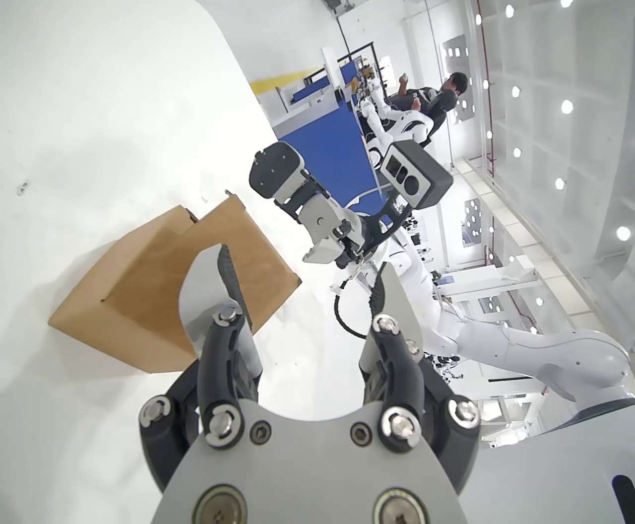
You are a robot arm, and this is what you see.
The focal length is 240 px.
Query: How much farther than the surface at <155, 191> is the surface at <540, 59> from the camera?
Result: 3.18 meters
Query: what depth is the surface at <534, 30> at
Result: 3.28 meters
Query: Which of the surface at <475, 207> and the surface at <404, 17> is at the front, depth-wise?
Result: The surface at <404, 17>
Query: How far back from the lens is the surface at <91, 262>?
Result: 0.17 meters
Query: Could you estimate how far the surface at <215, 115> is from the camera?
Result: 0.33 meters
Query: If you stretched a string from the surface at <155, 191> straight to the surface at <404, 17>, how long would it be?
Result: 7.05 meters
